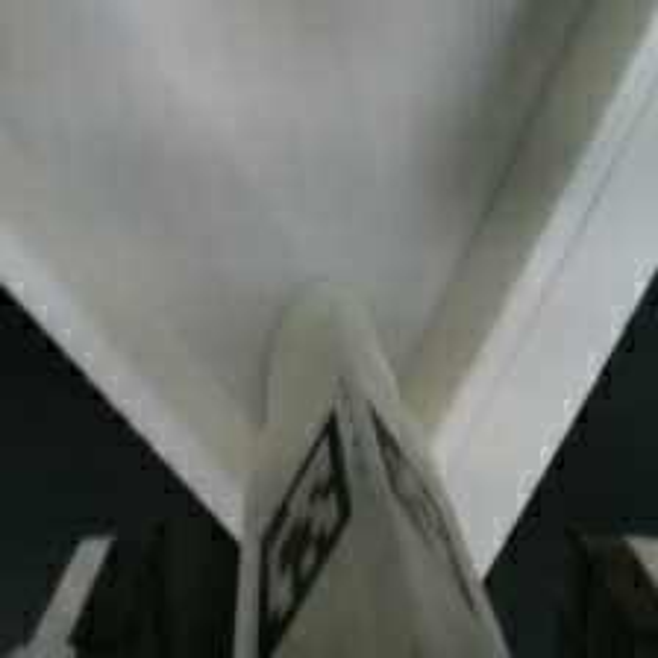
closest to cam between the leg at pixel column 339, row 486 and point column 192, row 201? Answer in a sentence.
For the leg at pixel column 339, row 486 versus point column 192, row 201, closer to the camera is the leg at pixel column 339, row 486.
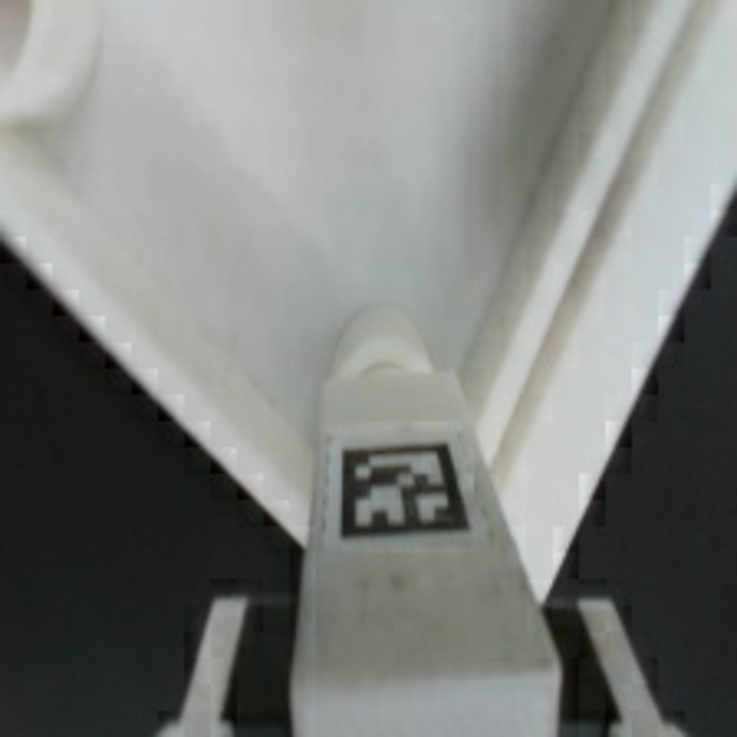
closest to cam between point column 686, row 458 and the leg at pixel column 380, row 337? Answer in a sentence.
For point column 686, row 458 versus the leg at pixel column 380, row 337, closer to the camera is the leg at pixel column 380, row 337.
